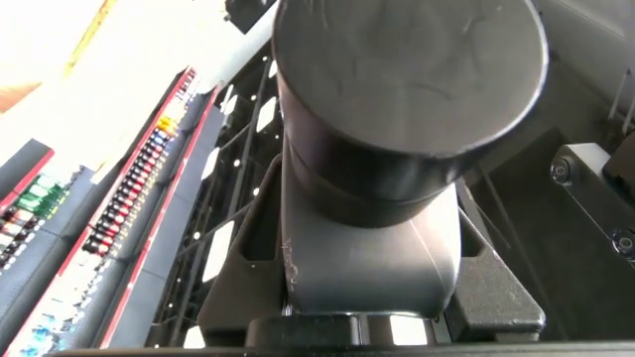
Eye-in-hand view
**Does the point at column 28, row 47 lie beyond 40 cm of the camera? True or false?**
true

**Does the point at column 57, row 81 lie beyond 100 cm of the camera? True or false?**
false

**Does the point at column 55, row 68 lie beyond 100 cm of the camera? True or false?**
false

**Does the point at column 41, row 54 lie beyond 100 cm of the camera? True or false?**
false

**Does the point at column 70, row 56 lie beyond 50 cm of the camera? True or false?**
true

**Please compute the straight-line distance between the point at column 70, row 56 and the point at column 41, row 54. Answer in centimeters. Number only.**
5.7

